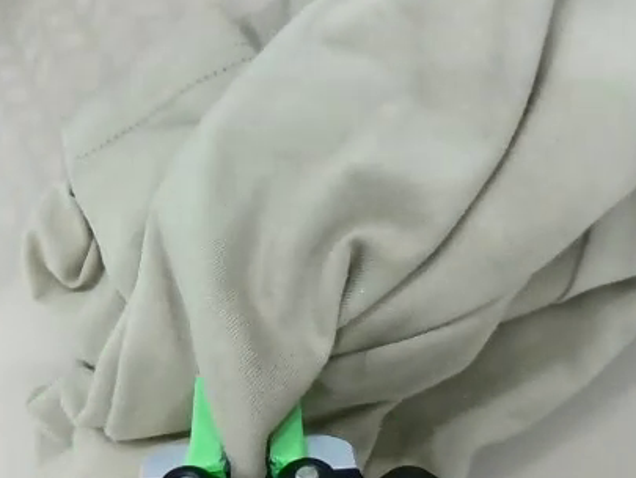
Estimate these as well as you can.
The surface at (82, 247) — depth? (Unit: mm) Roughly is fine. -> 179
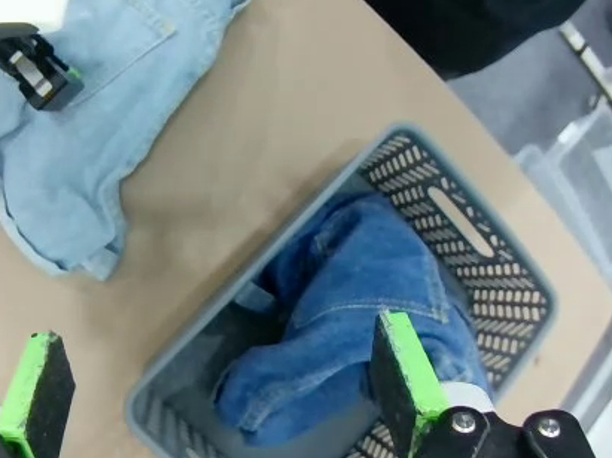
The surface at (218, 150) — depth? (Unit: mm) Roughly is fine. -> 485
